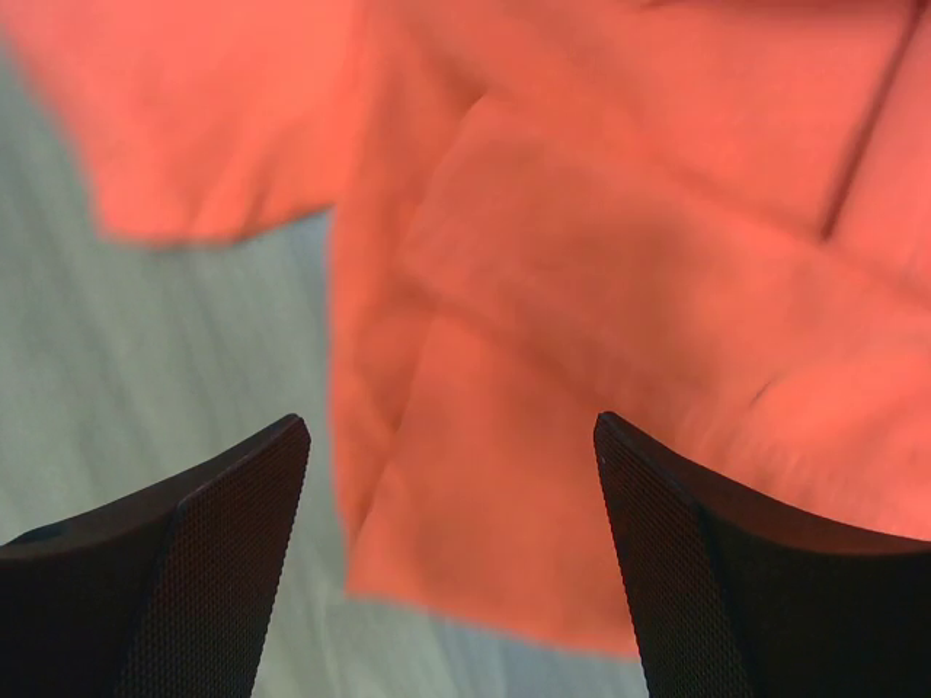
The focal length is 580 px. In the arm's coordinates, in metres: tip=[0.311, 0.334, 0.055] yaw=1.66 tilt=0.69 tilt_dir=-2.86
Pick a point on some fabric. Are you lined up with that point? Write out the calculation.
Fabric: at (650, 211)
Going straight down, the gripper lands at: (470, 390)
Error right in the picture ≈ 0.053 m
Error up in the picture ≈ 0.054 m
Picture right, in the arm's axes = (cos(yaw), sin(yaw)) = (cos(1.66), sin(1.66)) = (-0.089, 0.996)
Picture up, in the arm's axes = (-sin(yaw), cos(yaw)) = (-0.996, -0.089)
Move = error right × picture right + error up × picture up = 0.053 × (-0.089, 0.996) + 0.054 × (-0.996, -0.089) = (-0.059, 0.048) m
Goal = tip + move = (0.311, 0.334) + (-0.059, 0.048) = (0.252, 0.382) m
Length of the move = √((-0.059)² + 0.048²) = 0.076 m
Lined up (within 0.02 m)? 0.076 ≥ 0.02, so no
